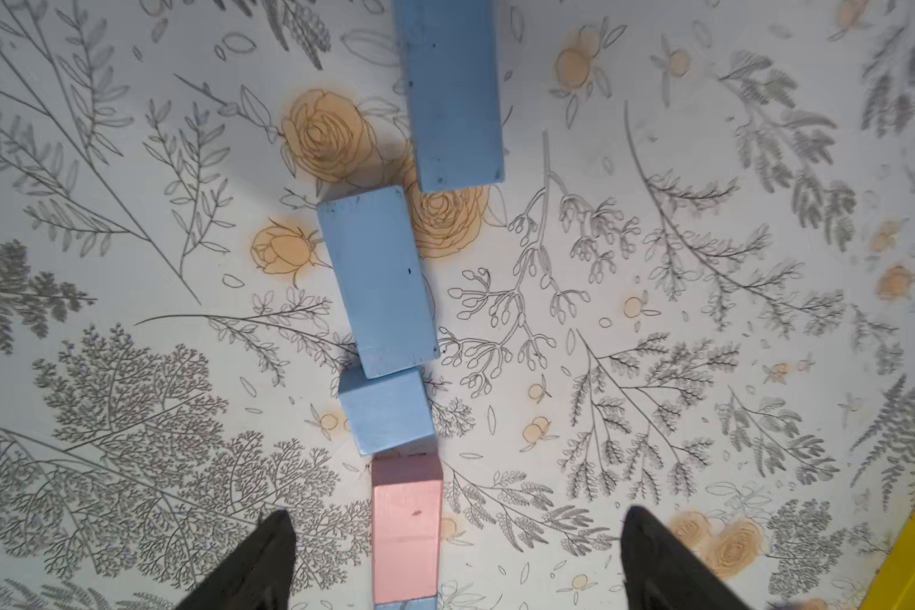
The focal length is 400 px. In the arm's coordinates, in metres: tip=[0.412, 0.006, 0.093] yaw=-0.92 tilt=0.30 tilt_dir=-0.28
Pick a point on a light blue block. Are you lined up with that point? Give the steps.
Light blue block: at (385, 407)
Where the gripper would land: (415, 396)
Error right in the image ~ -0.012 m
Error up in the image ~ -0.004 m
Image right, in the arm's axes = (cos(yaw), sin(yaw)) = (cos(-0.92), sin(-0.92)) = (0.606, -0.796)
Image up, in the arm's axes = (-sin(yaw), cos(yaw)) = (0.796, 0.606)
Move = error right * image right + error up * image up = -0.012 * (0.606, -0.796) + (-0.004) * (0.796, 0.606) = (-0.010, 0.007) m
New position = tip + move = (0.412, 0.006) + (-0.010, 0.007) = (0.402, 0.013) m
Length of the move = sqrt((-0.010)**2 + 0.007**2) = 0.012 m
Lined up (within 0.02 m)? 0.012 < 0.02, so yes
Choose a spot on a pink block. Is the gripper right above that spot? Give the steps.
Pink block: at (405, 478)
Where the gripper would land: (415, 396)
Error right in the image ~ -0.005 m
Error up in the image ~ -0.036 m
Image right, in the arm's axes = (cos(yaw), sin(yaw)) = (cos(-0.92), sin(-0.92)) = (0.606, -0.796)
Image up, in the arm's axes = (-sin(yaw), cos(yaw)) = (0.796, 0.606)
Move = error right * image right + error up * image up = -0.005 * (0.606, -0.796) + (-0.036) * (0.796, 0.606) = (-0.032, -0.018) m
New position = tip + move = (0.412, 0.006) + (-0.032, -0.018) = (0.380, -0.012) m
Length of the move = sqrt((-0.032)**2 + (-0.018)**2) = 0.037 m
Lined up (within 0.02 m)? 0.037 >= 0.02, so no
